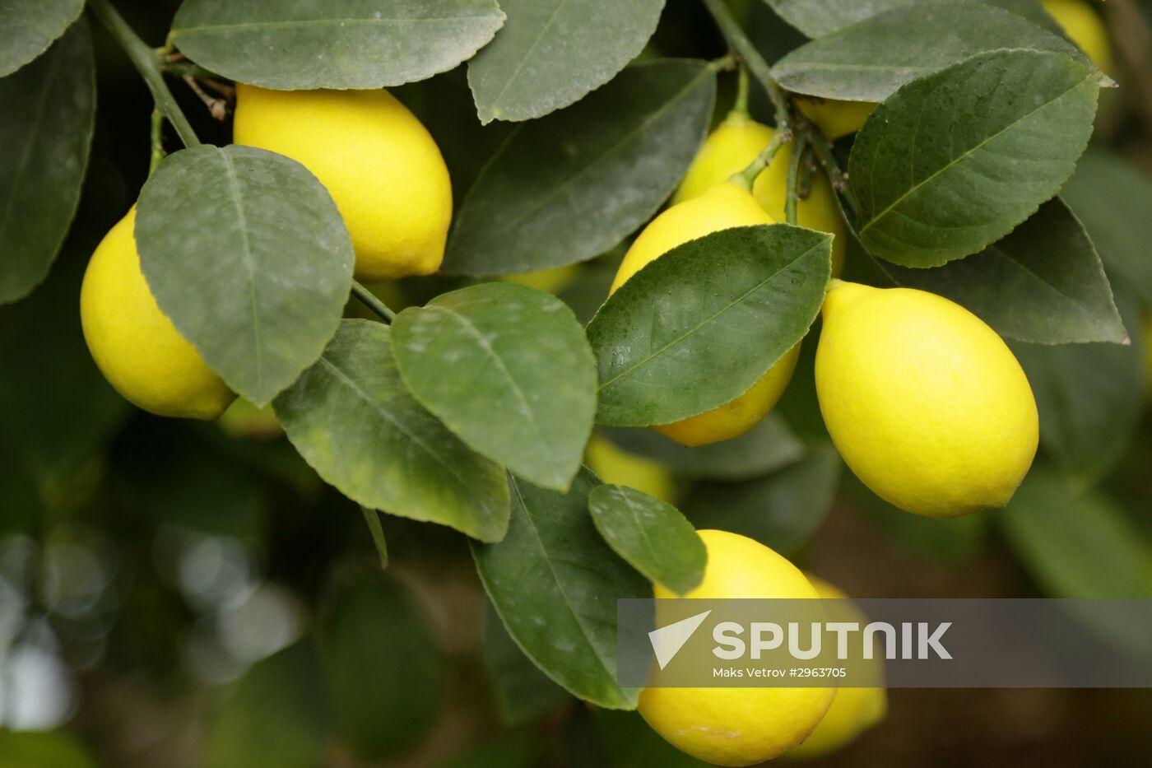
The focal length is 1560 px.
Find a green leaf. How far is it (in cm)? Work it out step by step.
Pixel: (584, 173)
Opposite edges: (443, 270), (713, 78)
Size in the image = sqrt((713 - 443)^2 + (270 - 78)^2) = 331 px
True size ≈ 11.1 cm
Depth = focal length * true size / size in the image = 1560 * 11.1 / 331 = 52.3 cm
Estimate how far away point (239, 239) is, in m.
0.418
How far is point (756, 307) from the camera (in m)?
0.444
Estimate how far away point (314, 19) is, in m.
0.467
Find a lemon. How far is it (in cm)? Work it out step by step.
Pixel: (676, 235)
Opposite edges: (690, 200), (731, 437)
Size in the image = sqrt((731 - 690)^2 + (437 - 200)^2) = 241 px
True size ≈ 7.1 cm
Depth = focal length * true size / size in the image = 1560 * 7.1 / 241 = 46.0 cm
